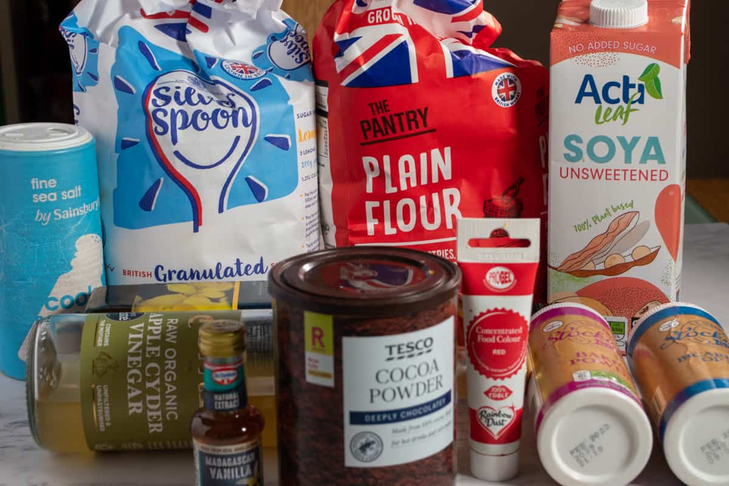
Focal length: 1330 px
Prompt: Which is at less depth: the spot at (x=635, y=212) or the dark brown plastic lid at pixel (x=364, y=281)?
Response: dark brown plastic lid at pixel (x=364, y=281)

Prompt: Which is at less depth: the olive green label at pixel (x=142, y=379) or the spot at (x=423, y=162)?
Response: olive green label at pixel (x=142, y=379)

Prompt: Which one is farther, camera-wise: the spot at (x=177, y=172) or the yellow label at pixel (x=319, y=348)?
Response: spot at (x=177, y=172)

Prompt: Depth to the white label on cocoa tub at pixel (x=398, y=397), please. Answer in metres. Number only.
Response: 0.590

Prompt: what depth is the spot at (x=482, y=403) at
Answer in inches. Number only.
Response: 25.3

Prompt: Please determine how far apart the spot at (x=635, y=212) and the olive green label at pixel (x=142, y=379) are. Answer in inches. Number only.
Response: 11.6

